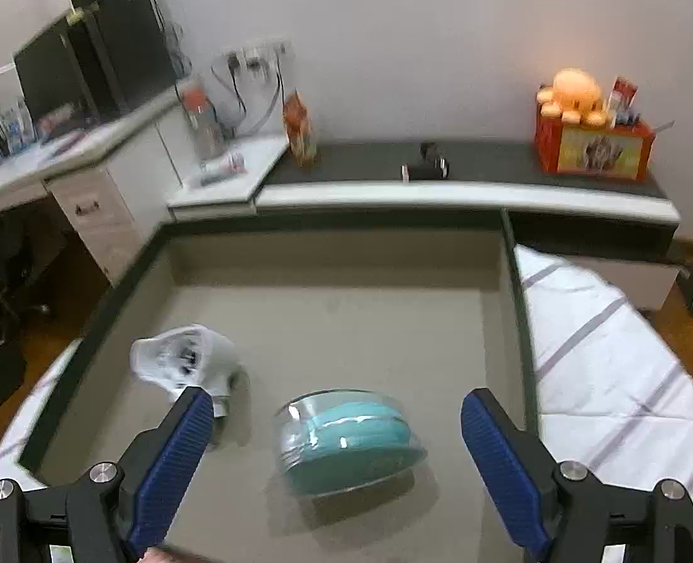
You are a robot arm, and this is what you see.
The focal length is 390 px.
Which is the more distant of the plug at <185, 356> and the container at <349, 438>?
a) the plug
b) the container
a
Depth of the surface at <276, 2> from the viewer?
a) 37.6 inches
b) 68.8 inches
a
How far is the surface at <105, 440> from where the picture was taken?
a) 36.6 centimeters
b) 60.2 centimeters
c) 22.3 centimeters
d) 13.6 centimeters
c
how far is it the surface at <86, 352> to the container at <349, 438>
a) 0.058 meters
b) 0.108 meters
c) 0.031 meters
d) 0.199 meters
d
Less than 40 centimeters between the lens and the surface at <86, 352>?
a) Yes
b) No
a
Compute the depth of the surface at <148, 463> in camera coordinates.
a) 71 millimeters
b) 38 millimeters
a
